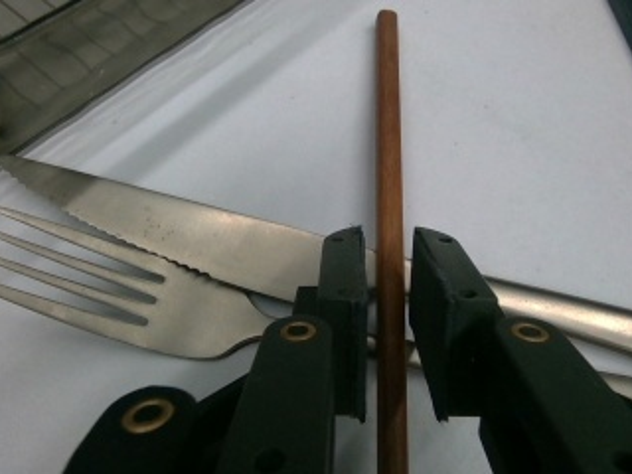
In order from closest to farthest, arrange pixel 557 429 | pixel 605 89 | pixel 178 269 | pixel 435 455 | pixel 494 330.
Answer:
pixel 557 429, pixel 494 330, pixel 435 455, pixel 178 269, pixel 605 89

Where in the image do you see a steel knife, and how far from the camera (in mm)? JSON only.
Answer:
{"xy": [176, 232], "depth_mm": 124}

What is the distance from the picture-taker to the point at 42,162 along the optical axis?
13.0 centimetres

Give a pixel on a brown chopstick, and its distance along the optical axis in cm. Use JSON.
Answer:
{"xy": [388, 127], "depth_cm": 13.8}

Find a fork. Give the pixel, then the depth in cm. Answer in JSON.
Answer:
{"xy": [79, 287], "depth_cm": 12.1}

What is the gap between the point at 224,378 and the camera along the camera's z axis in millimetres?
113

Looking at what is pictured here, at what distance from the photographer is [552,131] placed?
14.8 centimetres

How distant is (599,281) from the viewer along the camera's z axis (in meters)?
0.125

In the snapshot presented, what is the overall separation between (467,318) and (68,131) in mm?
135

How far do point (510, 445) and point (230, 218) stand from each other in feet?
0.302

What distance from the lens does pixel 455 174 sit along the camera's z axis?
5.49 inches

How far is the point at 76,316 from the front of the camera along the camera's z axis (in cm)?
11.6

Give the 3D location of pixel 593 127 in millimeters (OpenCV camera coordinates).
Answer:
(102, -40, 149)

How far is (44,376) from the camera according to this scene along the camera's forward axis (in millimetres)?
113

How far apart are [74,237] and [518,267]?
130 mm

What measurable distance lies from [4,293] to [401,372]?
0.107 m

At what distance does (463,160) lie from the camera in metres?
0.142

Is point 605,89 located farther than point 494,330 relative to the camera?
Yes

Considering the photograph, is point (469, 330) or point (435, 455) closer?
point (469, 330)

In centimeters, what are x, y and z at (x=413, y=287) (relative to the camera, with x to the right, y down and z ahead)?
(2.2, 1.1, 9.4)
